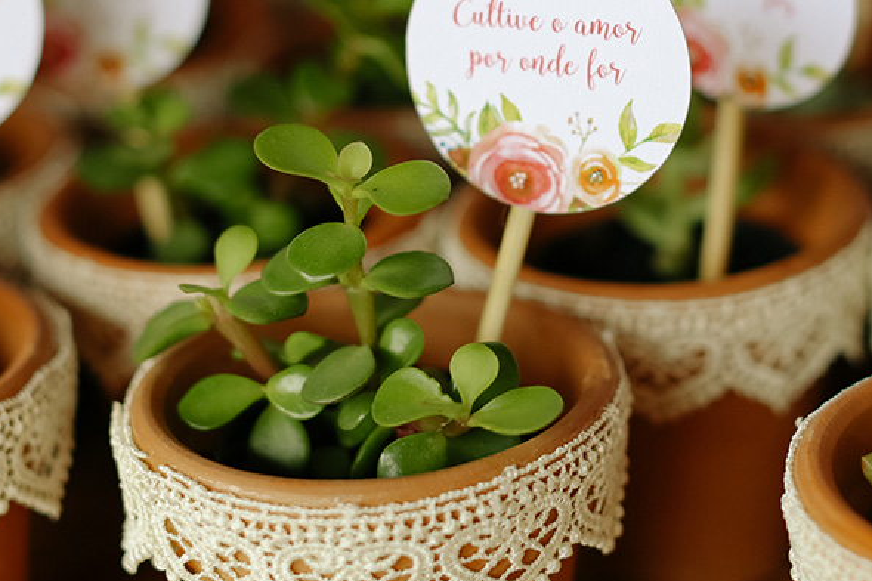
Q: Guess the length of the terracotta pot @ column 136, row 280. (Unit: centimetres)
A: 6.3
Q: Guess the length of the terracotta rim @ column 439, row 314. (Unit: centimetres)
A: 6.8
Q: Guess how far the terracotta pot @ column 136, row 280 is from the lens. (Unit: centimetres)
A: 33.9
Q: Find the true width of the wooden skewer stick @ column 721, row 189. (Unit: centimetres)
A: 0.4
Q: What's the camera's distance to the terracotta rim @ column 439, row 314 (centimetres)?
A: 32.2
